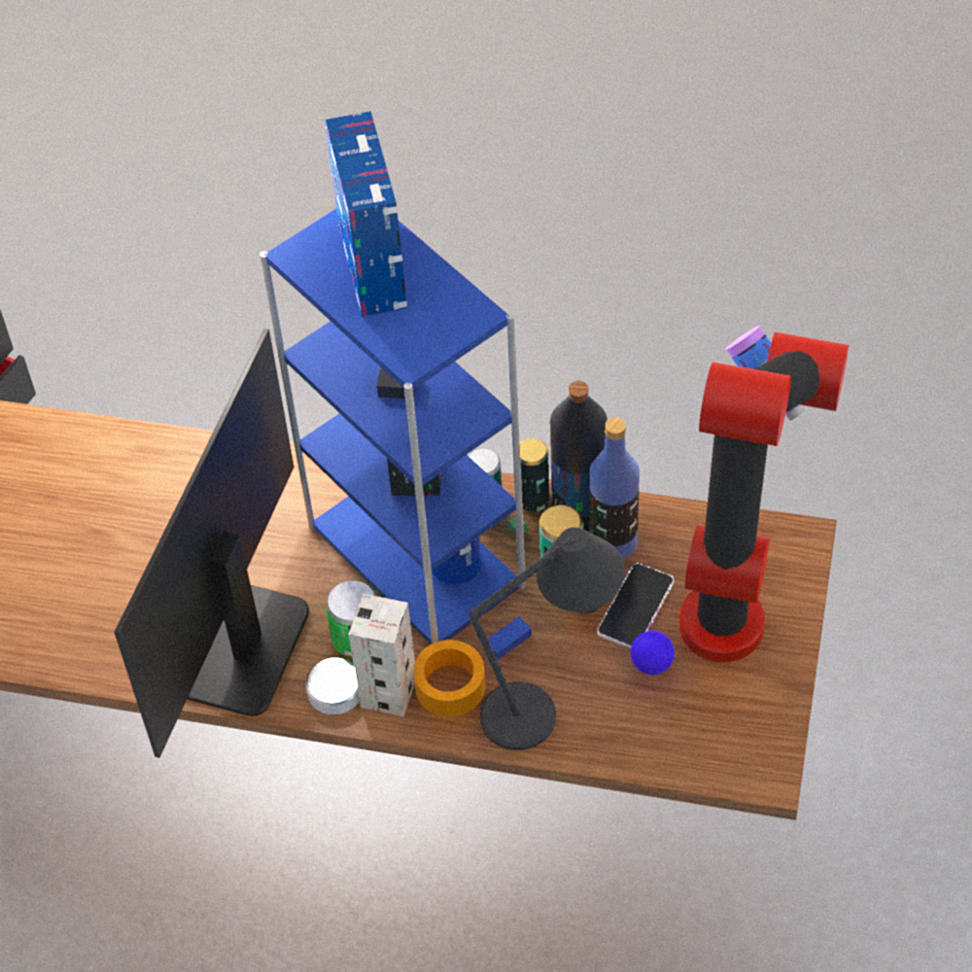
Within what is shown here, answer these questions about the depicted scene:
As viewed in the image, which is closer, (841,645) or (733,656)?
(733,656)

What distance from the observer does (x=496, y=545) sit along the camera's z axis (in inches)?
136.44

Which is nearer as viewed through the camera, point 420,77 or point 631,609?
point 631,609

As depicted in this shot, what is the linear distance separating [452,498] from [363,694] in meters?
0.324

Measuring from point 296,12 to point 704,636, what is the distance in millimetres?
2576

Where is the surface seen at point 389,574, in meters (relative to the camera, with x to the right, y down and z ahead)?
(-0.152, 0.140, 3.422)

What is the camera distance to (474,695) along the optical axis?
3.265 meters

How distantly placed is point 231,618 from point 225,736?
3.081ft

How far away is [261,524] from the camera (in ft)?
10.926

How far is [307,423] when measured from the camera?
180.01 inches

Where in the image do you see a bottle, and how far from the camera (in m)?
(615, 492), 3.291 m

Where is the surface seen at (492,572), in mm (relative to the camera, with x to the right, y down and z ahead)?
(10, 137, 3417)

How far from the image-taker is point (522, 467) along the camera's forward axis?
340.6cm

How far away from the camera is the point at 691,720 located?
3264mm

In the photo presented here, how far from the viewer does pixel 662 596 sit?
3.387 meters

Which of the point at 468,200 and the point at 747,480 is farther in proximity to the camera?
the point at 468,200

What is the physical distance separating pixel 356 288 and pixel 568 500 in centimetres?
66.1

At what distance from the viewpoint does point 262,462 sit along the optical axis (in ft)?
10.712

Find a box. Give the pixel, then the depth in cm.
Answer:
[366,213], 274.8 cm
